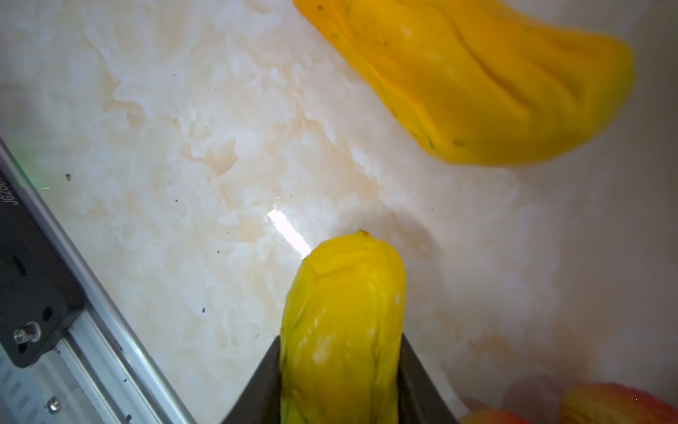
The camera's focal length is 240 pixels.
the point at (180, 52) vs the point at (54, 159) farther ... point at (54, 159)
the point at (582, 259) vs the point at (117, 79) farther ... point at (117, 79)
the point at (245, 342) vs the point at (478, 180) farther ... point at (245, 342)
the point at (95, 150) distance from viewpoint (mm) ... 144
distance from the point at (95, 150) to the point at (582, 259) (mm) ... 254
